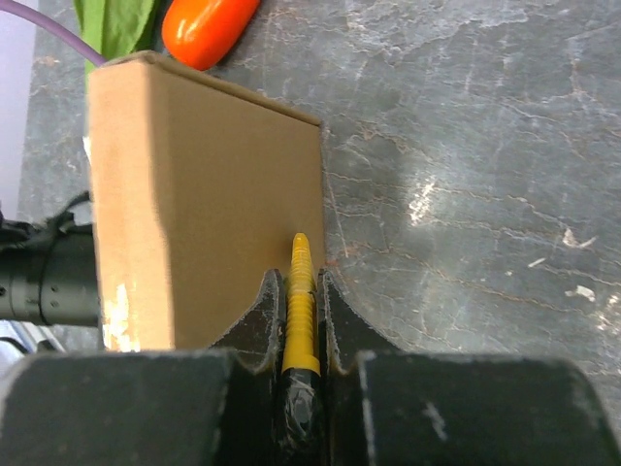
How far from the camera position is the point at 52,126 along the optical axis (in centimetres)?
44.7

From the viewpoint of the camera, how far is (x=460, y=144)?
0.641 feet

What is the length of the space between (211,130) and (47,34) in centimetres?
43.7

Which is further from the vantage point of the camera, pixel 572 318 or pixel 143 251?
pixel 572 318

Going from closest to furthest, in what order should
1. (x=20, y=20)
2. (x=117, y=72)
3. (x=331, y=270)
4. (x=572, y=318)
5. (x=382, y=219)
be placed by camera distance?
(x=117, y=72), (x=572, y=318), (x=382, y=219), (x=331, y=270), (x=20, y=20)

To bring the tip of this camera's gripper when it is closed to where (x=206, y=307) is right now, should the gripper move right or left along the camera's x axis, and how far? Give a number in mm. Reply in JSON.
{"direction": "left", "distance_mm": 38}

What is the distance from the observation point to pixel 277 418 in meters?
0.074

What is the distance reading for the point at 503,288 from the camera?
0.622 ft

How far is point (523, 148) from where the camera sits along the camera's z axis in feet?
0.589

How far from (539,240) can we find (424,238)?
55mm

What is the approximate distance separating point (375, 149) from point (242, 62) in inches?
4.94

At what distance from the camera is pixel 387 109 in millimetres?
215

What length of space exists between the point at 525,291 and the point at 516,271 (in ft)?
0.035

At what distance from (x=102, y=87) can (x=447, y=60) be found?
0.163m

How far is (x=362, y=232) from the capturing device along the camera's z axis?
0.231m

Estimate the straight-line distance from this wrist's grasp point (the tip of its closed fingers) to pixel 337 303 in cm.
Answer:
4.2

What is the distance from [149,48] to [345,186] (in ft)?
0.755

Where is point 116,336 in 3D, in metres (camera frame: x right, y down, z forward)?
(-0.074, 0.040, 0.146)

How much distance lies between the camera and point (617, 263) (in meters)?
0.163

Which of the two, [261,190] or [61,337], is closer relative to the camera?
[261,190]

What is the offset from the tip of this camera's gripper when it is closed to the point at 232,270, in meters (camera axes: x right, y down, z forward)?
(-0.030, -0.003, 0.013)

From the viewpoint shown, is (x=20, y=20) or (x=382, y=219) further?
(x=20, y=20)

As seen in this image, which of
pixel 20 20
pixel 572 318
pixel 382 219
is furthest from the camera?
pixel 20 20

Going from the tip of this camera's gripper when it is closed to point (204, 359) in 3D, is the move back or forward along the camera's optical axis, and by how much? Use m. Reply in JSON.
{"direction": "back", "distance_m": 0.114}

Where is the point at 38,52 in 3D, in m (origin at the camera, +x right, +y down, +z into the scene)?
(-0.327, -0.219, 0.454)

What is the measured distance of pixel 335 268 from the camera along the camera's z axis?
24.3 cm

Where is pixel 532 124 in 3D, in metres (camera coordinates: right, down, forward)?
(0.105, -0.051, 0.177)
